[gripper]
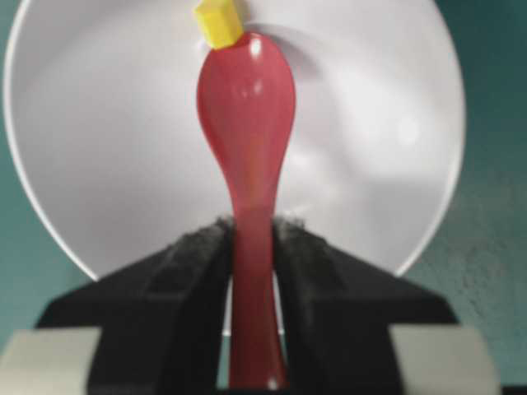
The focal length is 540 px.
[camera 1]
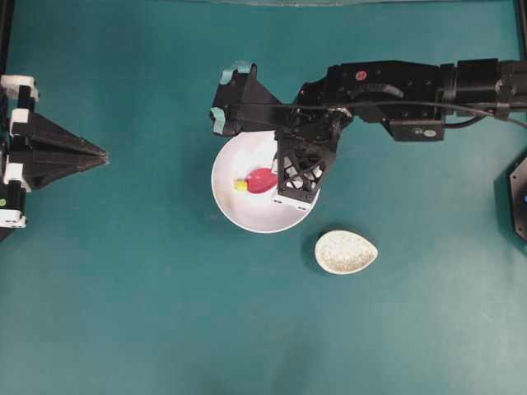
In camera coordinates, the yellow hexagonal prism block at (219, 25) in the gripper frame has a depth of 0.186 meters.
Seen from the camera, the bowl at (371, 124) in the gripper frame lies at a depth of 0.208 meters.
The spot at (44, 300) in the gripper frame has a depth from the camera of 0.308 meters.
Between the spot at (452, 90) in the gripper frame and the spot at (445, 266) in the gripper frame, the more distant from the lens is the spot at (445, 266) in the gripper frame.
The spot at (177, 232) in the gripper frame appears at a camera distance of 0.234 meters.
